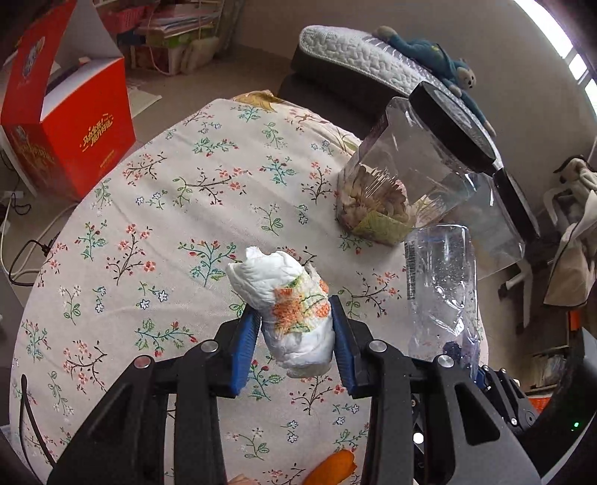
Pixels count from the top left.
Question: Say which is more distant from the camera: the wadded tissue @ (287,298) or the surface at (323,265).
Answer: surface at (323,265)

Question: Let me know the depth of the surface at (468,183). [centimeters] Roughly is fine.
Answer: 15

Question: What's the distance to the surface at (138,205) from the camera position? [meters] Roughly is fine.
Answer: 0.19

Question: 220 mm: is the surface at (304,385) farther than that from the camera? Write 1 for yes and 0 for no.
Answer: 0

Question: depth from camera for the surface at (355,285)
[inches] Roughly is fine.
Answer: 9

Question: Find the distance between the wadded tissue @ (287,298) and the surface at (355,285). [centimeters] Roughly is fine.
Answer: 14

